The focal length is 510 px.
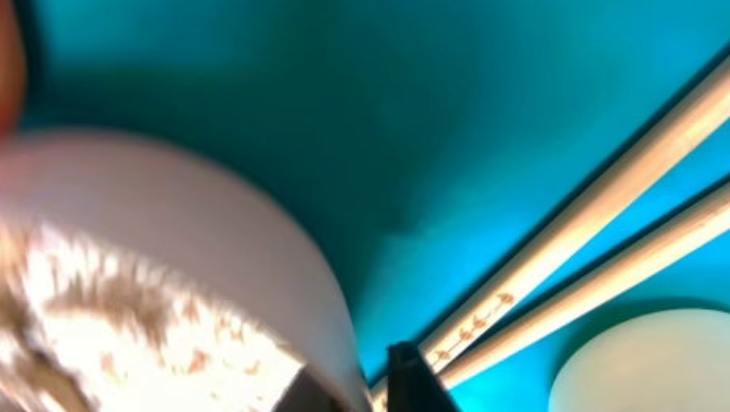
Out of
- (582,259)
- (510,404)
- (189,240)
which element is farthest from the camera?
(510,404)

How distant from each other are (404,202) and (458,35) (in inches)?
1.43

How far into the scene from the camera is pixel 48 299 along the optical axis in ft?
0.336

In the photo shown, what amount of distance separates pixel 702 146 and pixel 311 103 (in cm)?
7.8

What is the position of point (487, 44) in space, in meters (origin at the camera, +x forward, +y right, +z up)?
(0.092, 0.022, 0.029)

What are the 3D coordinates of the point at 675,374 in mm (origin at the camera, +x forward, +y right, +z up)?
(106, 64, -35)

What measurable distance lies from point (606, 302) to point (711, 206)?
0.032 m

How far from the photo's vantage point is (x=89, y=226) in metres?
0.085

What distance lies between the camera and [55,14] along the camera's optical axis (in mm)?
92

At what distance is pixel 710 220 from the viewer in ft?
0.349

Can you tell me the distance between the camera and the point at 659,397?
0.103 m

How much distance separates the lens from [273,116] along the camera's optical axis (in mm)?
101

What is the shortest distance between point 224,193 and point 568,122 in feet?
0.228

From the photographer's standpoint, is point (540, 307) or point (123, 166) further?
point (540, 307)

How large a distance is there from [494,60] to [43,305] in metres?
0.100

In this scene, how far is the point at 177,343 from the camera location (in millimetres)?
105

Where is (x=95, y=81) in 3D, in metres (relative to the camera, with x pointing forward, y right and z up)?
(0.098, -0.052, 0.024)

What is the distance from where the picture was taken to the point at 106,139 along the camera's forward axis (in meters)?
0.102

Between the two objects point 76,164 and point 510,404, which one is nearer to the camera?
point 76,164

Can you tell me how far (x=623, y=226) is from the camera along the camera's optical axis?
11.0 centimetres

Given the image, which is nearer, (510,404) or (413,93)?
(413,93)

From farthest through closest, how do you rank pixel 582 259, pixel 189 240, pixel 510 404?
pixel 510 404 > pixel 582 259 > pixel 189 240

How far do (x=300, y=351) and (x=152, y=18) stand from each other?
6.5cm
